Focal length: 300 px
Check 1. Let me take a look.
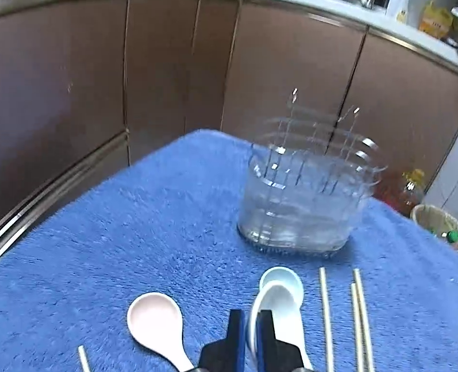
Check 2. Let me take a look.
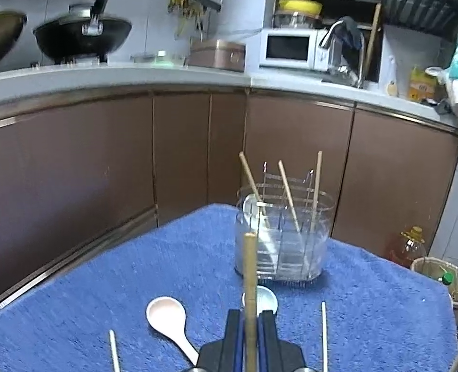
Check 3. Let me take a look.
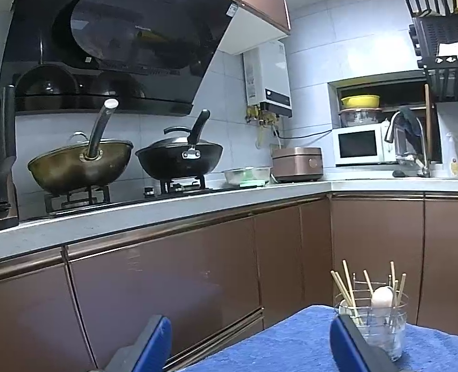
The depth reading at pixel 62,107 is 0.983 m.
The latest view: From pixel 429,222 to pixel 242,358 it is 0.977 m.
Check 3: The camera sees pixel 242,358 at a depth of 0.542 m.
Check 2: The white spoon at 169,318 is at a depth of 0.342 m.
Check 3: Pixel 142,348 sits 0.089 m from the camera.
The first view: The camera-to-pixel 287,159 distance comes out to 0.307 m.
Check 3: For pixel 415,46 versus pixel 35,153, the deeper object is pixel 415,46.
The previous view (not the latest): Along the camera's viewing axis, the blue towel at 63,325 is 0.322 m out.
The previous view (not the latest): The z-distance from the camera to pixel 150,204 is 0.806 m.
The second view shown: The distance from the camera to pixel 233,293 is 0.419 m.
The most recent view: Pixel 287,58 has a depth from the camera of 2.056 m.
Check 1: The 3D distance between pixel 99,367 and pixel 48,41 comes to 0.435 m.
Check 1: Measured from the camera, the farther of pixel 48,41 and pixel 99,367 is pixel 48,41.
